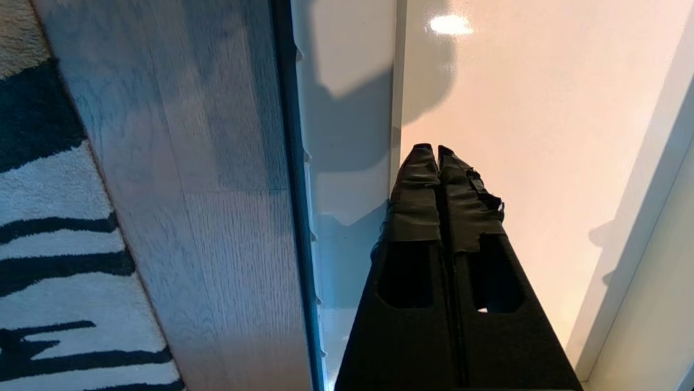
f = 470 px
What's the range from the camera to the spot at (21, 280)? Approx. 625 mm.
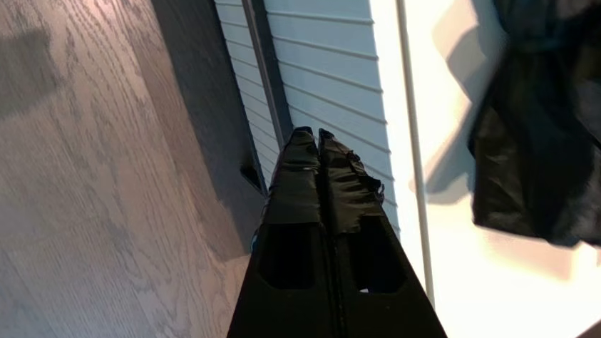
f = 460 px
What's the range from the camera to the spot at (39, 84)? Approx. 562 mm.
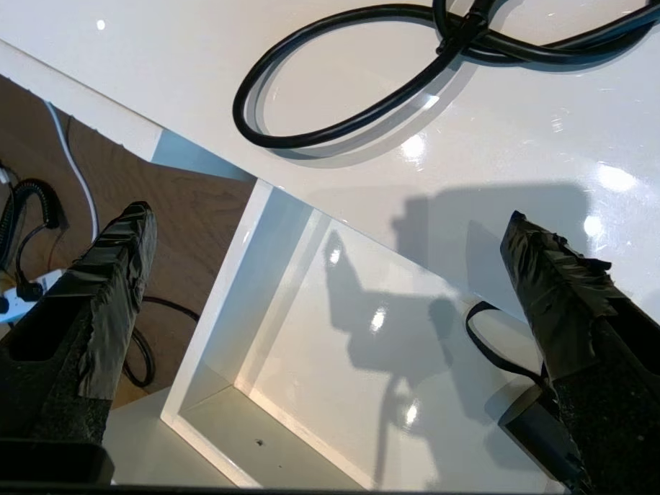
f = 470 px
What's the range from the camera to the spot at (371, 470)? Approx. 315 mm.
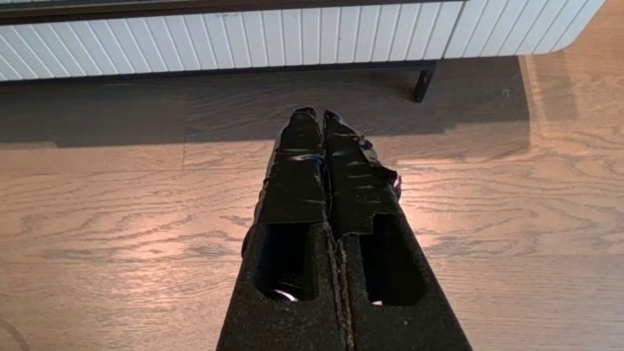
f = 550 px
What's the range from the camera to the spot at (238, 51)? Approx. 642 mm.
